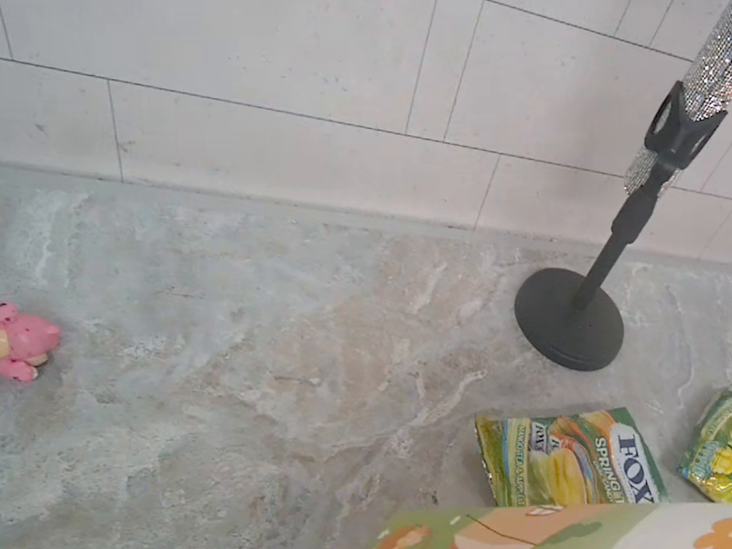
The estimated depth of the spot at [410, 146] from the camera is 0.600 m.
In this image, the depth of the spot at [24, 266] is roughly 0.504 m.
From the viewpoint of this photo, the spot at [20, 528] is 0.382 m away.
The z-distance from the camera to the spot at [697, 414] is 0.521 m.
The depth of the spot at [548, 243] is 0.633 m.
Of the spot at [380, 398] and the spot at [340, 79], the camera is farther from the spot at [340, 79].
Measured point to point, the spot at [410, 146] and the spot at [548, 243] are 0.167 m apart.
